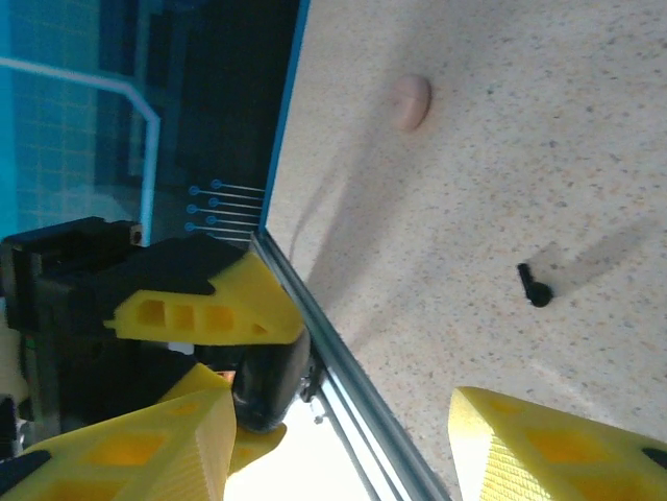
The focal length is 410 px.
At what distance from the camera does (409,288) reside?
363 mm

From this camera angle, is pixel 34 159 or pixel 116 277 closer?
pixel 116 277

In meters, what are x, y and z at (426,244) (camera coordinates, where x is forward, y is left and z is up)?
(0.346, -0.078, 0.008)

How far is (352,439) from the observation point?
0.433m

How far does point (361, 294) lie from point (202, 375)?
26.3 cm

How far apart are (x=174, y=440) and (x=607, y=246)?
0.227 meters

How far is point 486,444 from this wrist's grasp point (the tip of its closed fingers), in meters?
0.033

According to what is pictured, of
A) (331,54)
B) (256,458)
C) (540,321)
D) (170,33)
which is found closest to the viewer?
(256,458)

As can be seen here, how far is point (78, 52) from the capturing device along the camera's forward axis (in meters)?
0.625

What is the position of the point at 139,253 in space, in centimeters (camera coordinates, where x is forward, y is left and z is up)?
(15.8, 7.6, 0.1)

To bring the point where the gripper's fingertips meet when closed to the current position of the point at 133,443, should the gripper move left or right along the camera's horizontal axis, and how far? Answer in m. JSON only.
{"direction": "left", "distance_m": 0.037}

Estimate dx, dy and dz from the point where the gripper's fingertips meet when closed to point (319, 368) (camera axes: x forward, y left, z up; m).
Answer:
(0.417, 0.021, -0.108)

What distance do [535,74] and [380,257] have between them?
20.7cm

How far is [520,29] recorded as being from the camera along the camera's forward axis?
27.2 cm

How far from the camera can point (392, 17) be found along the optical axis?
1.375ft

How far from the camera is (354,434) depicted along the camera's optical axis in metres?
0.429

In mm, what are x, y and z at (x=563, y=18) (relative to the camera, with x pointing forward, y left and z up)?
(244, -138, 143)

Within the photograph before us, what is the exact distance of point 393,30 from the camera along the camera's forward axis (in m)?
0.415

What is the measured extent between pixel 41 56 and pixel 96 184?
0.202 m

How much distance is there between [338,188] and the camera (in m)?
0.505

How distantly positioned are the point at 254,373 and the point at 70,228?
0.294ft

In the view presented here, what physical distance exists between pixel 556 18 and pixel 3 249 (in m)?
0.309

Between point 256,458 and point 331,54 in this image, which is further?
point 331,54

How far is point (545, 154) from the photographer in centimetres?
25.0

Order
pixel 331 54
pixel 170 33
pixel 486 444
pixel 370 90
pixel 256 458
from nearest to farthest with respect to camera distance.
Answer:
1. pixel 486 444
2. pixel 256 458
3. pixel 370 90
4. pixel 331 54
5. pixel 170 33

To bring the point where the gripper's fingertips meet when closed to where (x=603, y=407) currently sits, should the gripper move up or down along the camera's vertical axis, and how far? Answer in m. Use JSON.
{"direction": "down", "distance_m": 0.044}

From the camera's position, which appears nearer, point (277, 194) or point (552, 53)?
point (552, 53)
